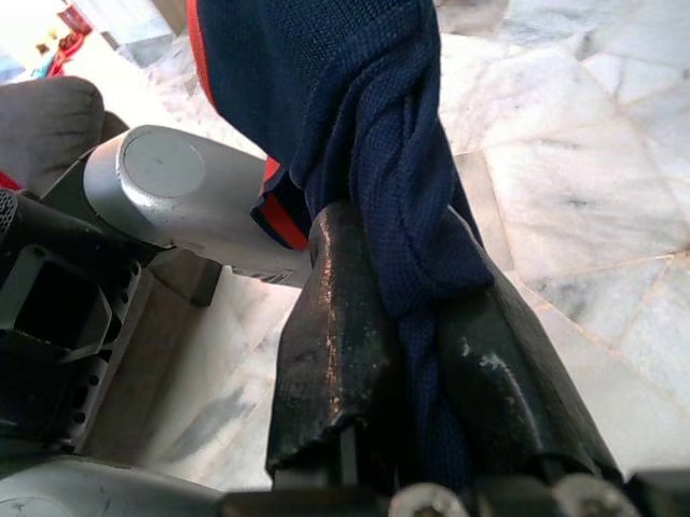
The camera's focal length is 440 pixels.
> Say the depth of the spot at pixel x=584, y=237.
about 83.0cm
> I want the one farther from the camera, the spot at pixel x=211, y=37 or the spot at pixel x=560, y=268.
the spot at pixel x=560, y=268
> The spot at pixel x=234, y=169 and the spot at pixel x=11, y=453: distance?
about 19.4cm
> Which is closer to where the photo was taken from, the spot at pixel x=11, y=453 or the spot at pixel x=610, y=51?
the spot at pixel x=11, y=453
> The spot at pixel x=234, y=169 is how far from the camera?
about 28.7cm
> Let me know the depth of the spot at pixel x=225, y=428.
about 88.0cm
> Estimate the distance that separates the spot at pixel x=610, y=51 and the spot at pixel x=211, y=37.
about 120.2cm
